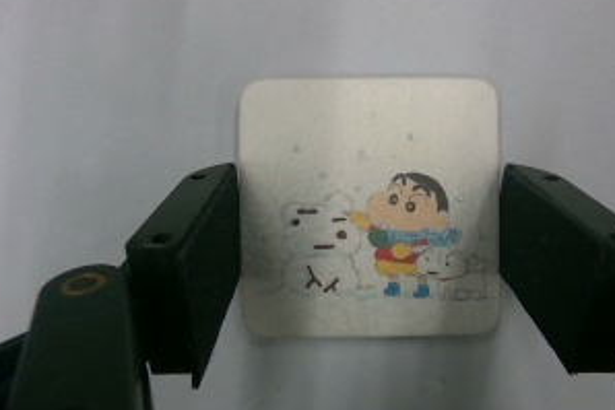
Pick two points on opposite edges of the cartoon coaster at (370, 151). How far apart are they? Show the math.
Real size ≈ 5.7 cm
Edges: (369, 79), (369, 334)
Size in the image = 334 - 79 = 255 px
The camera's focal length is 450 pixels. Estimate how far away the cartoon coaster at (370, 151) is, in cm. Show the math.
Depth = focal length × real size / size in the image = 450 × 5.7 / 255 = 10.1 cm
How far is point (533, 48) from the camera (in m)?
0.104
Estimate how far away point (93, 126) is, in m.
0.105
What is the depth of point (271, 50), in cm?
10.4
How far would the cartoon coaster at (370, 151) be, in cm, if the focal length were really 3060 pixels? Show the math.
Depth = focal length × real size / size in the image = 3060 × 5.7 / 255 = 68.4 cm
